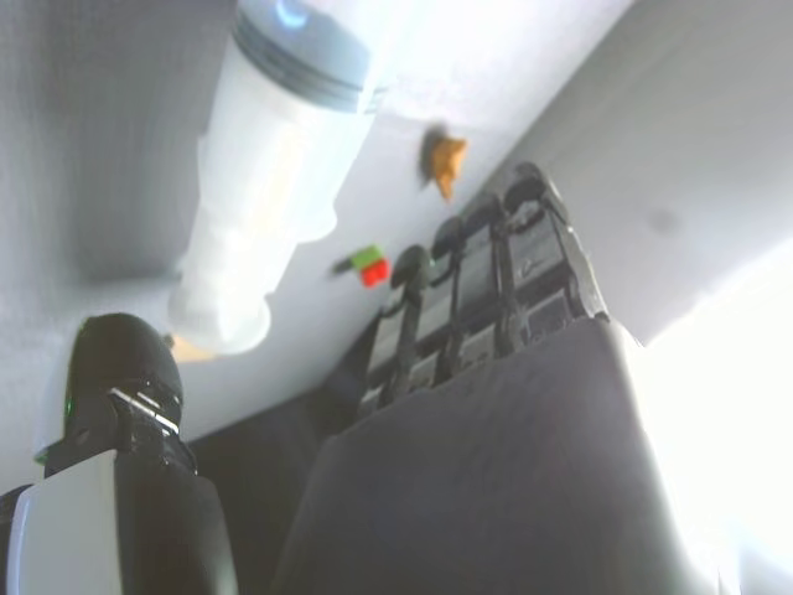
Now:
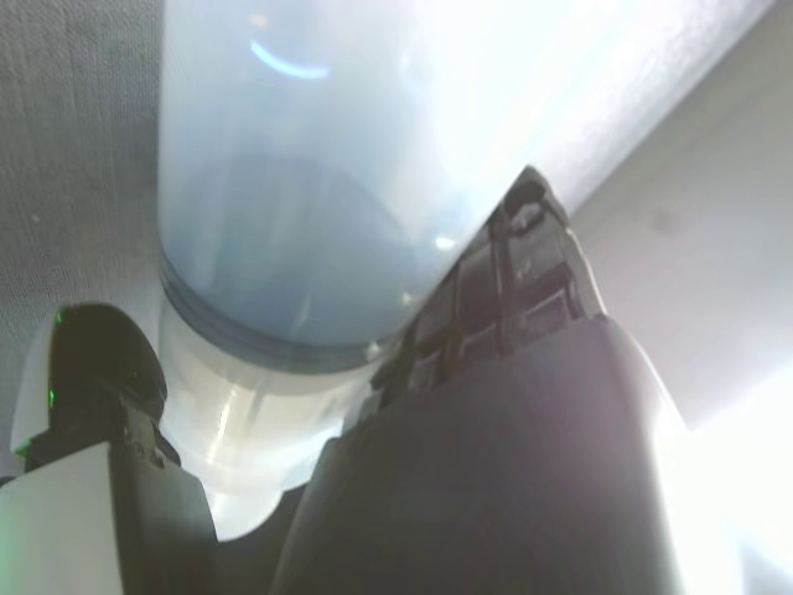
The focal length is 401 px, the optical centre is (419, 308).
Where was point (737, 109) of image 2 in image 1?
[647, 71]
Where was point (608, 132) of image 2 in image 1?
[532, 64]
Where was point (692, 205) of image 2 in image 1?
[613, 155]
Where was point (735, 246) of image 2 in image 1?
[647, 191]
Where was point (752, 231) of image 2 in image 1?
[660, 177]
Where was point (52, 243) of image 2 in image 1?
[119, 26]
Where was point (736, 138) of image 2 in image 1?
[646, 95]
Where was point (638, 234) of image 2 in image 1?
[572, 183]
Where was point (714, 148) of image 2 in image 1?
[630, 104]
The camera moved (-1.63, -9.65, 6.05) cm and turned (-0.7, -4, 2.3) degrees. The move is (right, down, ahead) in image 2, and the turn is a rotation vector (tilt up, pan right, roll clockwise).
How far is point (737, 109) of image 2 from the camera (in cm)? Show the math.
Same point in image 1: (647, 71)
Lens distortion: small
Without the rotation = (647, 71) rotated by (0.7, 4, -2.3) degrees = (677, 44)
Parallax in y = 44 - 109 = -65 px
Pixels from centre = 44 - 308 = -264 px
Depth = (focal length * move down - pixels from centre * move ahead) / parallax = (401 * (-9.65) - (-264) * 6.05) / (-65) = (-3869.65 - (-1597.2)) / (-65) = -2272.45 / (-65) = 35.0 cm
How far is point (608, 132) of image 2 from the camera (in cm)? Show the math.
Same point in image 1: (532, 64)
Lens distortion: small
Without the rotation = (532, 64) rotated by (0.7, 4, -2.3) degrees = (553, 47)
Parallax in y = 47 - 132 = -85 px
Pixels from centre = 47 - 308 = -261 px
Depth = (focal length * move down - pixels from centre * move ahead) / parallax = (401 * (-9.65) - (-261) * 6.05) / (-85) = (-3869.65 - (-1579.05)) / (-85) = -2290.6 / (-85) = 26.9 cm
